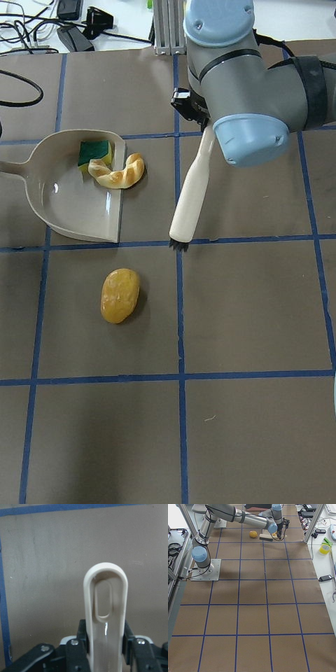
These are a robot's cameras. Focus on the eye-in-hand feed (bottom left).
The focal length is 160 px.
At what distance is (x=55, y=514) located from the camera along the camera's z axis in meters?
0.219

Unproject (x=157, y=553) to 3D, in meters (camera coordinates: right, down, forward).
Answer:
(0.099, -0.047, 0.215)

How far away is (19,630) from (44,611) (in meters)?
0.042

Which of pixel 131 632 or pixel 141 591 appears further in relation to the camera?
pixel 141 591

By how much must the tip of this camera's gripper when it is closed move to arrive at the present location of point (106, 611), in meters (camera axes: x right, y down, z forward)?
(0.011, -0.007, 0.060)

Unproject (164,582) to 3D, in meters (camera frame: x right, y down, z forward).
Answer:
(0.108, -0.007, 0.215)

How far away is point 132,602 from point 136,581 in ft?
0.097

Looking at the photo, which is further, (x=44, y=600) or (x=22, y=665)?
(x=44, y=600)

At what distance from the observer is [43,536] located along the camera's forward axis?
0.721ft

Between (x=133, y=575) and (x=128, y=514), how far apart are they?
0.269ft

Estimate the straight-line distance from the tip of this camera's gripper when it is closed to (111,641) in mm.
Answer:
16

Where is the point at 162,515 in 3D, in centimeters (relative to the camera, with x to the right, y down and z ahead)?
(10.5, -9.7, 21.3)

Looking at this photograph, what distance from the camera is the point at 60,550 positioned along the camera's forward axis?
0.719ft

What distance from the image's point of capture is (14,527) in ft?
0.724

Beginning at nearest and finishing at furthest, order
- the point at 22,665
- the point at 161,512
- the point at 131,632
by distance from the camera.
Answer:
the point at 22,665 < the point at 131,632 < the point at 161,512

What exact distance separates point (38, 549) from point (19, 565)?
0.033 meters

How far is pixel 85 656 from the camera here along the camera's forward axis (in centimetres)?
8.7

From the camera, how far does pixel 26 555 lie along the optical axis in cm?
22.1

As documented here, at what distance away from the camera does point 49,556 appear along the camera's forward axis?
220 mm

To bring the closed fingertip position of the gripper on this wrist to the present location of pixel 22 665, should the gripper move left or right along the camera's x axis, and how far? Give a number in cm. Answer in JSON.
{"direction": "left", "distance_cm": 5.1}

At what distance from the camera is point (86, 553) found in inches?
8.59

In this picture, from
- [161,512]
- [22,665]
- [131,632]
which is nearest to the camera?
[22,665]

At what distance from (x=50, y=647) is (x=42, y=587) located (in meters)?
0.127

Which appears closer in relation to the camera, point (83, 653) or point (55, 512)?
point (83, 653)

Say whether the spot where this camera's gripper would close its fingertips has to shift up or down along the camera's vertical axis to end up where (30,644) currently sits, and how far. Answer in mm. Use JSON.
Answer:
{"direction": "down", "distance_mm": 37}

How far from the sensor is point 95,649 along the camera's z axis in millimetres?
156

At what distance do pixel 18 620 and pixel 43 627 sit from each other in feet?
0.113
